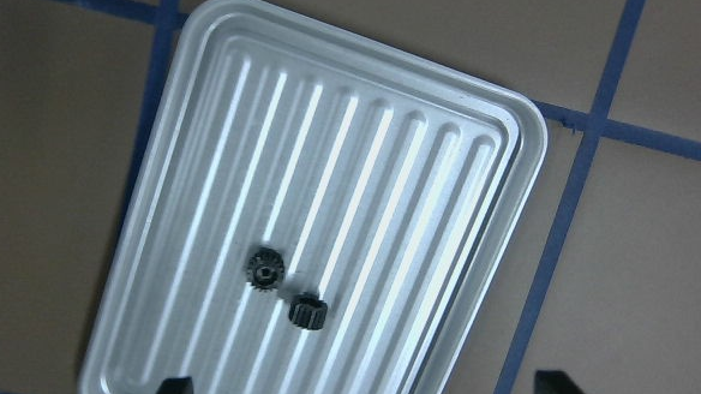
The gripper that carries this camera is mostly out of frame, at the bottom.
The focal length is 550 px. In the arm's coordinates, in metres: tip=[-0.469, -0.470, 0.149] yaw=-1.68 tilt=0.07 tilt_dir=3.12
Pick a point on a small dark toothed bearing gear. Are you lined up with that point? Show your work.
Small dark toothed bearing gear: pixel (264, 264)
Going straight down, the gripper lands at: (340, 247)
Error right in the image ≈ -0.042 m
Error up in the image ≈ -0.006 m
Image right, in the arm's axes = (cos(yaw), sin(yaw)) = (cos(-1.68), sin(-1.68)) = (-0.109, -0.994)
Image up, in the arm's axes = (-sin(yaw), cos(yaw)) = (0.994, -0.109)
Move = error right × image right + error up × image up = -0.042 × (-0.109, -0.994) + (-0.006) × (0.994, -0.109) = (-0.001, 0.042) m
New position = tip + move = (-0.469, -0.470) + (-0.001, 0.042) = (-0.470, -0.428) m
Length of the move = √((-0.001)² + 0.042²) = 0.042 m
Lined up (within 0.02 m)? 0.042 ≥ 0.02, so no
